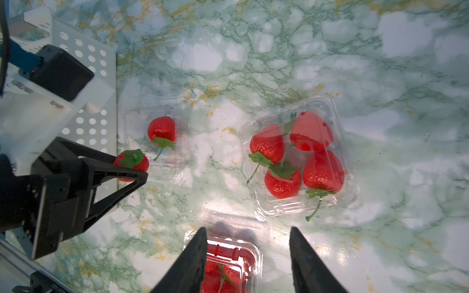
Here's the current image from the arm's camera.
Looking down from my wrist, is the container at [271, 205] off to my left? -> nope
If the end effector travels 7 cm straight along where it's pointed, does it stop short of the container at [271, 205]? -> yep
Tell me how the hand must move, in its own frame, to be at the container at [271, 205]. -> right by 3.4 cm, down by 7.1 cm and forward by 9.1 cm
